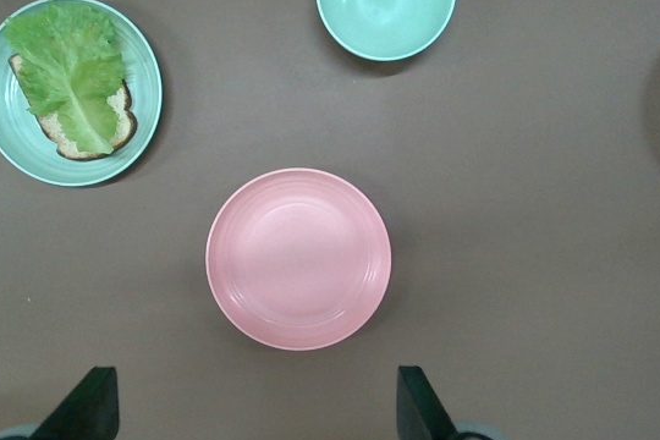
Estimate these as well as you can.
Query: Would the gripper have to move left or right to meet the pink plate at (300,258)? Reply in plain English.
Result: Easy: right.
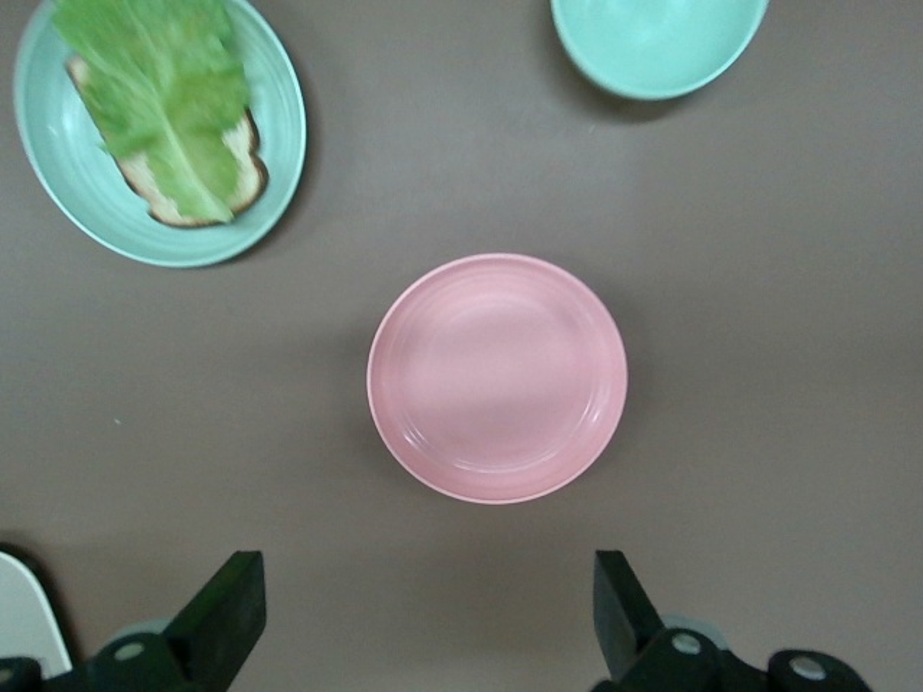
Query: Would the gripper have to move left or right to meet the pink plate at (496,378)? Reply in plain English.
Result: Easy: right.
